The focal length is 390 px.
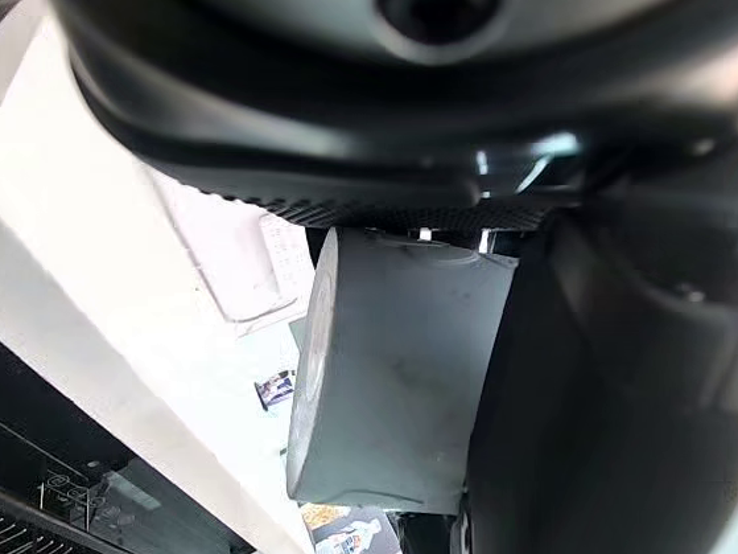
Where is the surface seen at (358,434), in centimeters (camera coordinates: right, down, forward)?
(-0.2, 3.2, 7.8)

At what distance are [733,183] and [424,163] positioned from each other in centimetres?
3.6

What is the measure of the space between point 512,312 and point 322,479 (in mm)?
53

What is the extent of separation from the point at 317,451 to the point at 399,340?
0.092 feet

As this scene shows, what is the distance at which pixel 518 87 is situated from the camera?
0.04 m

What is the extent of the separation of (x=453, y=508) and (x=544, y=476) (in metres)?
0.04

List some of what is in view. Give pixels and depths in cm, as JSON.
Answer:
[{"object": "cup", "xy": [399, 370], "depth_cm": 7.8}]

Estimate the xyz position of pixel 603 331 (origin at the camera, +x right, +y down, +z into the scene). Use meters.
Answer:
(0.026, 0.006, 0.042)

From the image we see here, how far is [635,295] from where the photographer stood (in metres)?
0.04

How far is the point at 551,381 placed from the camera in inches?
1.89

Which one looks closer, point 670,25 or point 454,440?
point 670,25

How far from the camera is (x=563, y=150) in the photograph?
1.85 inches

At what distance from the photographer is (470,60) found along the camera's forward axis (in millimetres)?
44

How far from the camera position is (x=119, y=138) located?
0.06m

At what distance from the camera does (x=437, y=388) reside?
0.08m

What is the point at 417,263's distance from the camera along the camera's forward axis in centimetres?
8.4

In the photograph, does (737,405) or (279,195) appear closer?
(737,405)

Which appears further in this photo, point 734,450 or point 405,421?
point 405,421
